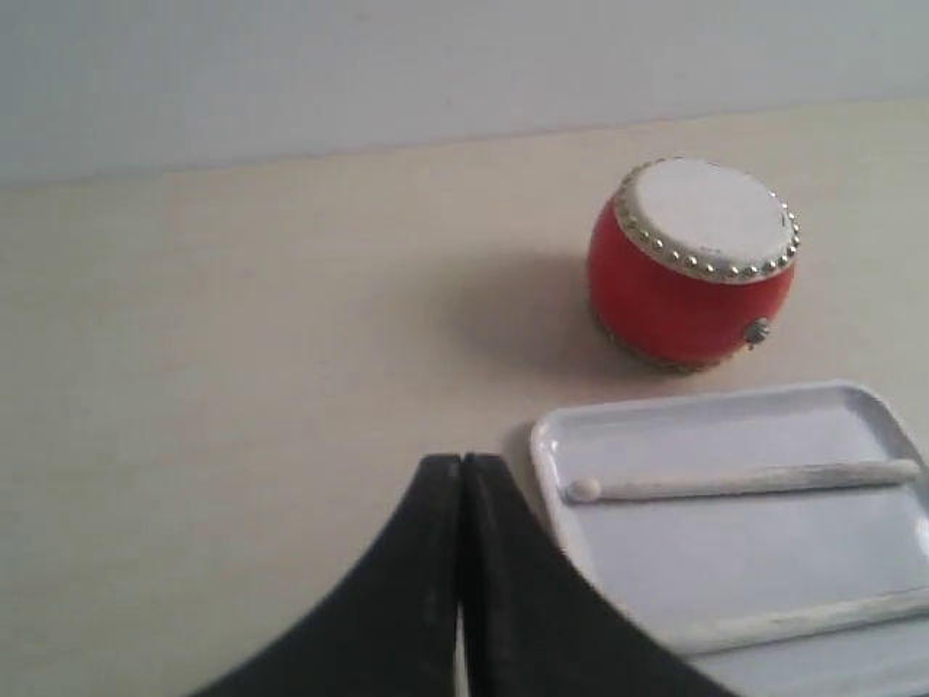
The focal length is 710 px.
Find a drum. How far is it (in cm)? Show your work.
Location: (694, 243)
Opposite edges: (592, 231), (785, 295)
Span in pixels = sqrt((785 - 592)**2 + (295 - 231)**2) = 203 px
Actual span ~ 13.2 cm
Depth = focal length * actual span / span in pixels = 710 * 13.2 / 203 = 46.2 cm
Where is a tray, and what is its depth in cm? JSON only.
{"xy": [675, 562], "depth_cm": 41.9}
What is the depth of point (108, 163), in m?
0.601
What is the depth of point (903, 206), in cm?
67.4
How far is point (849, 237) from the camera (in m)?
0.638
